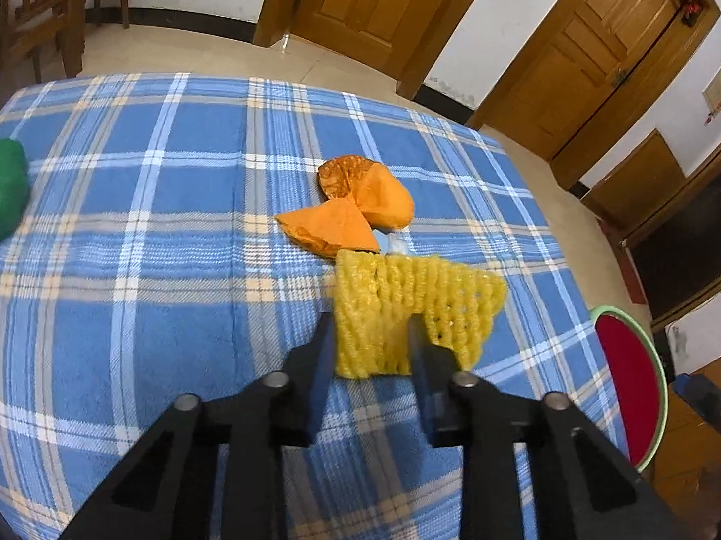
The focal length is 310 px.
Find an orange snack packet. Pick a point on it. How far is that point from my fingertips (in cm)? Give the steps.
Where the fingertips would meet: at (374, 323), depth ≈ 13.1 cm
Orange snack packet: at (332, 226), depth ≈ 14.9 cm
Ahead = object depth - fingertip depth = 14.9 - 13.1 = 1.8 cm
Right of the fingertips ≈ -2.0 cm
Down from the fingertips ≈ -4.4 cm
Distance = √(ahead² + right² + down²) = √(1.8² + (-2.0)² + (-4.4)²) = 5.2 cm
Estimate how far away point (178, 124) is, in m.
0.163
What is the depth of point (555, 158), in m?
2.008
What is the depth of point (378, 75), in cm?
163.2
